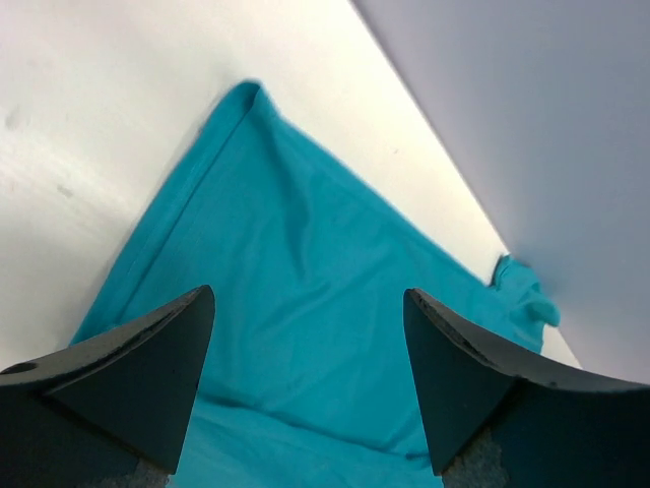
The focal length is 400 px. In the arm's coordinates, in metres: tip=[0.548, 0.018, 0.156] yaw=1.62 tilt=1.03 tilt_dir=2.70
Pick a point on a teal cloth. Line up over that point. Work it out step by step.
Teal cloth: pixel (308, 259)
Where the gripper would land: (186, 269)
Gap right in the image ≈ 0.094 m
Gap up in the image ≈ 0.004 m
Image right, in the arm's axes = (cos(yaw), sin(yaw)) = (cos(1.62), sin(1.62)) = (-0.049, 0.999)
Image up, in the arm's axes = (-sin(yaw), cos(yaw)) = (-0.999, -0.049)
Move = gap right × image right + gap up × image up = 0.094 × (-0.049, 0.999) + 0.004 × (-0.999, -0.049) = (-0.009, 0.094) m
New position = tip + move = (0.548, 0.018) + (-0.009, 0.094) = (0.539, 0.112) m
Length of the move = √((-0.009)² + 0.094²) = 0.094 m
Lined up before moving (within 0.02 m)? 0.094 ≥ 0.02, so no
